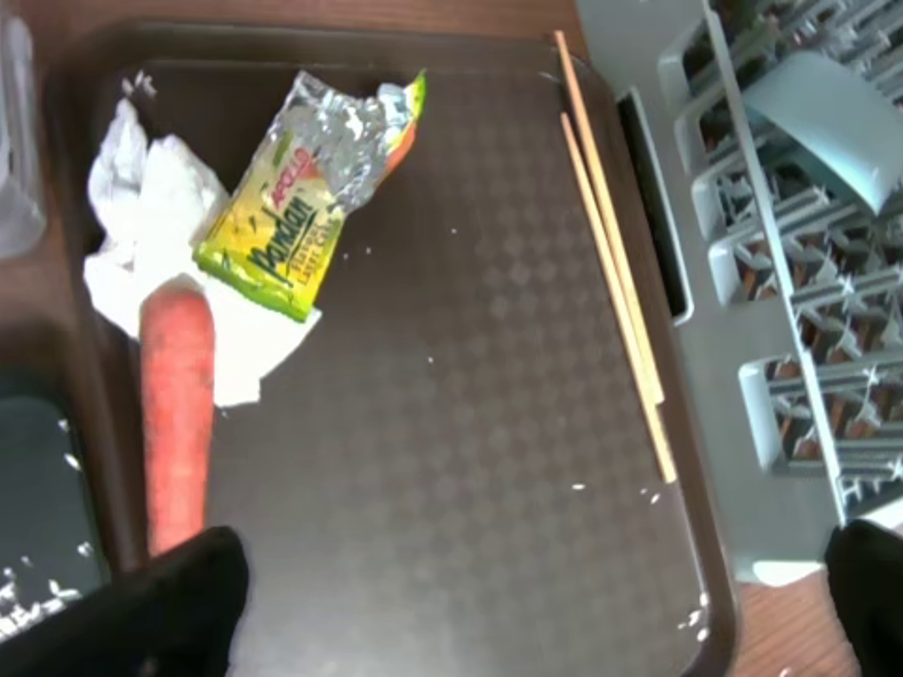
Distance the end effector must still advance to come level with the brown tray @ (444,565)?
0.16m
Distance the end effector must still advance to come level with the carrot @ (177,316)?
0.16m
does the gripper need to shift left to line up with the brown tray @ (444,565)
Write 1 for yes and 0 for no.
1
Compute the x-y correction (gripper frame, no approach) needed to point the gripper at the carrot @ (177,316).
left by 0.15m / down by 0.03m
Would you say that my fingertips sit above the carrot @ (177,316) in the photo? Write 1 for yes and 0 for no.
0
